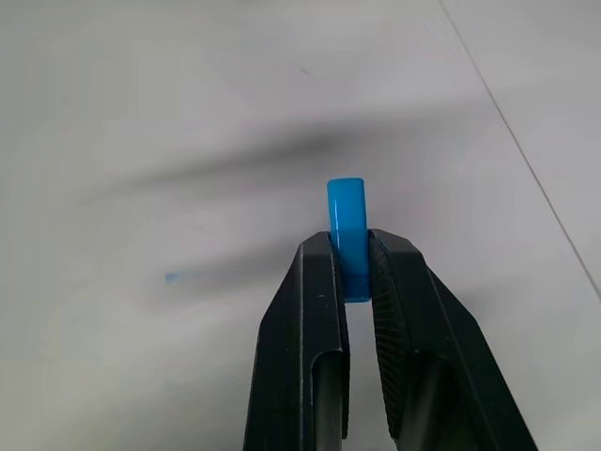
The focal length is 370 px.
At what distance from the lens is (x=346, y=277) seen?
0.091m

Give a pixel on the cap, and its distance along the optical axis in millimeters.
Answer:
(346, 221), 94 millimeters

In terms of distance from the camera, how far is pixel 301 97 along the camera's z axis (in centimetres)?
18.1

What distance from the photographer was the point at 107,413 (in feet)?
0.383

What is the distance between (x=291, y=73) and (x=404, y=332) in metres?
0.156

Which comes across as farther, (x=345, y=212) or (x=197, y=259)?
(x=197, y=259)

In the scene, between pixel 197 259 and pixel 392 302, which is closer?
pixel 392 302

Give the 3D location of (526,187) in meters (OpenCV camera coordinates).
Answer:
(0.123, -0.020, 0.195)

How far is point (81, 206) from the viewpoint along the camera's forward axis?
0.140 metres

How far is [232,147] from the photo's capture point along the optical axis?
162 mm

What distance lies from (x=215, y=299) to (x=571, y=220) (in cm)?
18.8

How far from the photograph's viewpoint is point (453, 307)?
67 millimetres

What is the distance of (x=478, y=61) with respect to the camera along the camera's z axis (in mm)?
226

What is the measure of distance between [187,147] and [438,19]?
18.2 centimetres

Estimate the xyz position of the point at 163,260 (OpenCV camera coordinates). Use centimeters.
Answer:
(-4.9, 1.3, 13.8)

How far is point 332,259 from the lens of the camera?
0.256ft

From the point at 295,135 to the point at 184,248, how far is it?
7.2 centimetres

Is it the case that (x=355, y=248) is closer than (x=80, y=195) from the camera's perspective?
Yes
